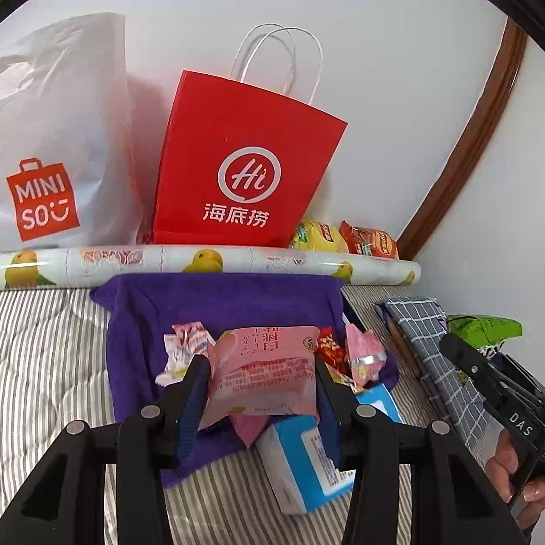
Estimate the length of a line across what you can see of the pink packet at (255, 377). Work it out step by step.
Actual size ≈ 4.3 cm
Opposite edges: (211, 378), (315, 376)
Size in the image = √((315 - 211)² + (378 - 376)²) = 104 px
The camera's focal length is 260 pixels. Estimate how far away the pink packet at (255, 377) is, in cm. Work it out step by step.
Depth = focal length × actual size / size in the image = 260 × 4.3 / 104 = 10.8 cm
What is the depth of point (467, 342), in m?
0.150
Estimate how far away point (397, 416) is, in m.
0.244
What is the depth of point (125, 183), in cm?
27.2
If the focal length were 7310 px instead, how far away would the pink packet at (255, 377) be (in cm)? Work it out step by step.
Depth = focal length × actual size / size in the image = 7310 × 4.3 / 104 = 302.2 cm
